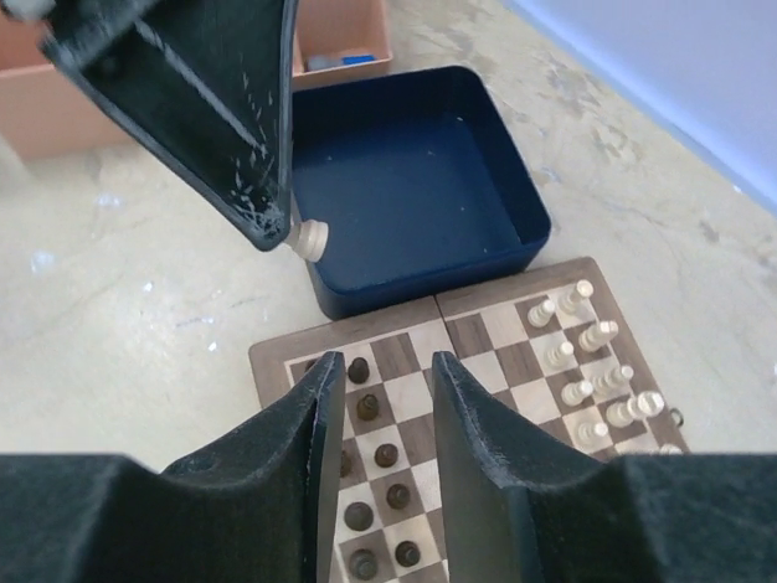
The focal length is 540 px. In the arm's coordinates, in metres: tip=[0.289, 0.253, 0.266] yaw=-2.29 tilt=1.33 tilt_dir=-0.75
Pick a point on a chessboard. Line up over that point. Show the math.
Chessboard: pixel (535, 359)
Where the gripper would land: (350, 478)
Error right in the picture ≈ 0.136 m
Error up in the picture ≈ 0.085 m
Picture right, in the arm's axes = (cos(yaw), sin(yaw)) = (cos(-2.29), sin(-2.29)) = (-0.659, -0.752)
Picture up, in the arm's axes = (-sin(yaw), cos(yaw)) = (0.752, -0.659)
Move = error right × picture right + error up × picture up = 0.136 × (-0.659, -0.752) + 0.085 × (0.752, -0.659) = (-0.026, -0.158) m
Target = tip + move = (0.289, 0.253) + (-0.026, -0.158) = (0.263, 0.095) m
Distance to move = √((-0.026)² + (-0.158)²) = 0.160 m
Lined up already (within 0.02 m)? 0.160 ≥ 0.02, so no
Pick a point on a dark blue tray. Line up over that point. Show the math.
Dark blue tray: pixel (411, 176)
Where the gripper would land: (350, 478)
Error right in the picture ≈ 0.047 m
Error up in the picture ≈ 0.258 m
Picture right, in the arm's axes = (cos(yaw), sin(yaw)) = (cos(-2.29), sin(-2.29)) = (-0.659, -0.752)
Picture up, in the arm's axes = (-sin(yaw), cos(yaw)) = (0.752, -0.659)
Move = error right × picture right + error up × picture up = 0.047 × (-0.659, -0.752) + 0.258 × (0.752, -0.659) = (0.163, -0.205) m
Target = tip + move = (0.289, 0.253) + (0.163, -0.205) = (0.452, 0.048) m
Distance to move = √(0.163² + (-0.205)²) = 0.262 m
Lined up already (within 0.02 m)? 0.262 ≥ 0.02, so no
